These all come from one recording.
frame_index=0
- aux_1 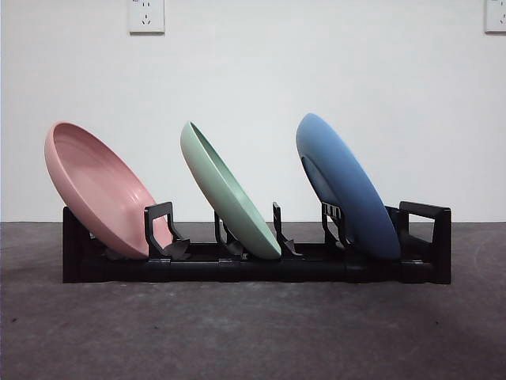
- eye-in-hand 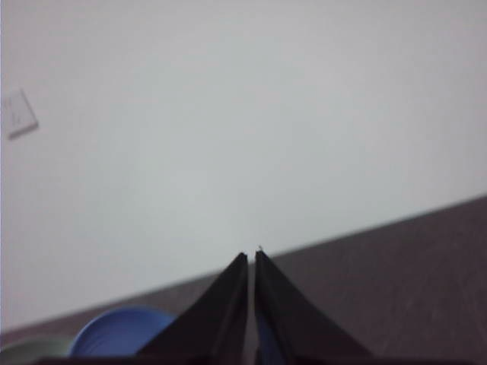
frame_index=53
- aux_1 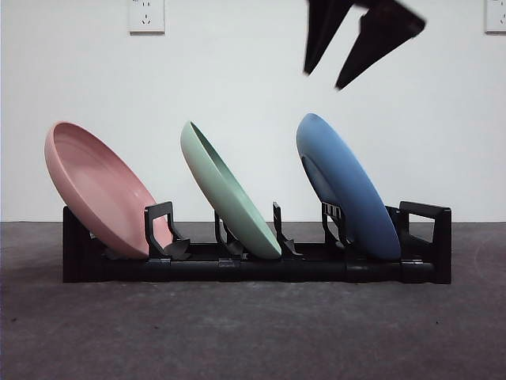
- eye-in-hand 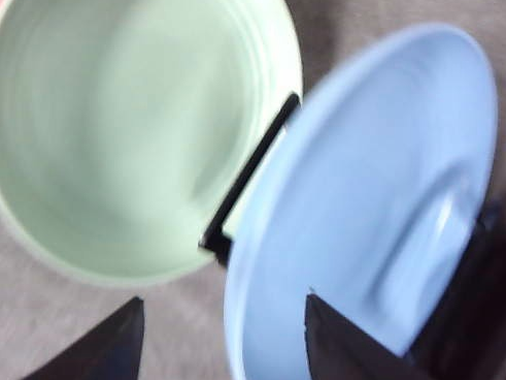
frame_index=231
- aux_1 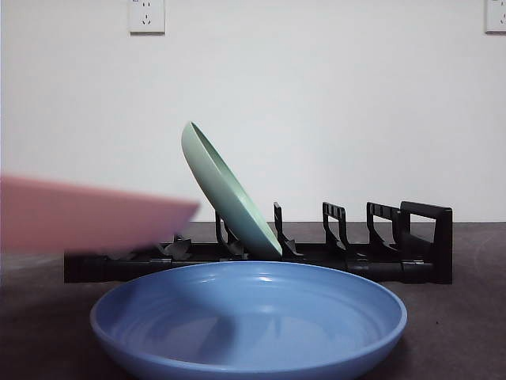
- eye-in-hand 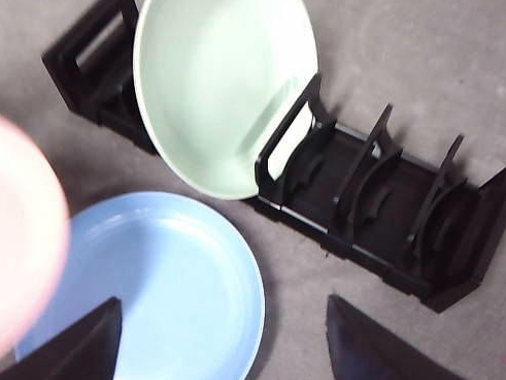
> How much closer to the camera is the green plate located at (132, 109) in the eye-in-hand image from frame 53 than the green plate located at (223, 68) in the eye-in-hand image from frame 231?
13 cm
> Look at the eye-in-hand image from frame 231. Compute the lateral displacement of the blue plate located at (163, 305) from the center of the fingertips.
left: 5 cm
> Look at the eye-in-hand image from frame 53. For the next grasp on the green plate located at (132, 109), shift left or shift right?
left
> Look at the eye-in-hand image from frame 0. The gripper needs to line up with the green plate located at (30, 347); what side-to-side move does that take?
left: 26 cm
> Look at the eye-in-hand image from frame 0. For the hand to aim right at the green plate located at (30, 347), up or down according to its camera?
down
